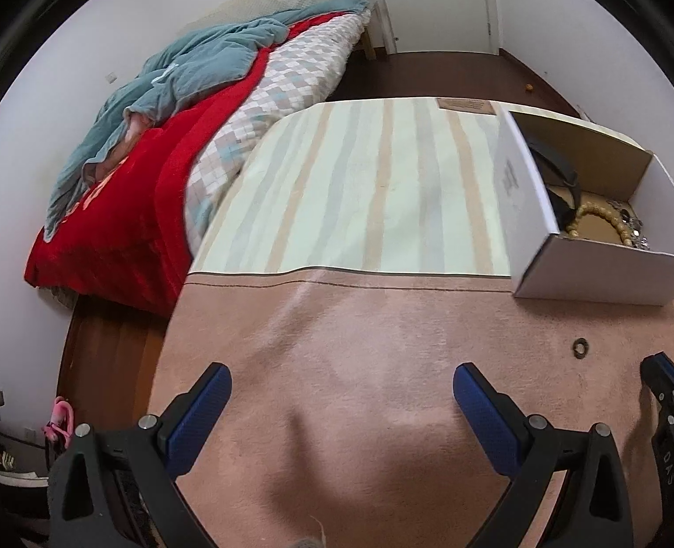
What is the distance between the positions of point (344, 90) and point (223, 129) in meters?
1.371

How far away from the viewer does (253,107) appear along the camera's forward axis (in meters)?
0.358

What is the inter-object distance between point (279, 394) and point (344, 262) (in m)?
0.104

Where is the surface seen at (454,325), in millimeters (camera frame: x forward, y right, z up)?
(155, 73, -31)

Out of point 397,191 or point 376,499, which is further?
point 397,191

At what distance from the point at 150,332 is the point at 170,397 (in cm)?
85.8

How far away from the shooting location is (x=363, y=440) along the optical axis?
135mm

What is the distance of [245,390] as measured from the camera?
0.552 ft

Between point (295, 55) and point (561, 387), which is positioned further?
point (295, 55)

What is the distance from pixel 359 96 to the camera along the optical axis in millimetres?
1253

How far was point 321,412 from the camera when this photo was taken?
0.150 metres

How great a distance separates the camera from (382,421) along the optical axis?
13.9cm

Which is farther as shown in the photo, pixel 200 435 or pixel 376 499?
pixel 376 499

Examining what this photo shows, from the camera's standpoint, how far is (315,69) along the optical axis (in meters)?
0.463

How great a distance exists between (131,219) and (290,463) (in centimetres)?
36.2

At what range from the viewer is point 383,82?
51.54 inches

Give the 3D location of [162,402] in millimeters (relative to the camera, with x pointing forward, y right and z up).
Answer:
(180, -154, -110)
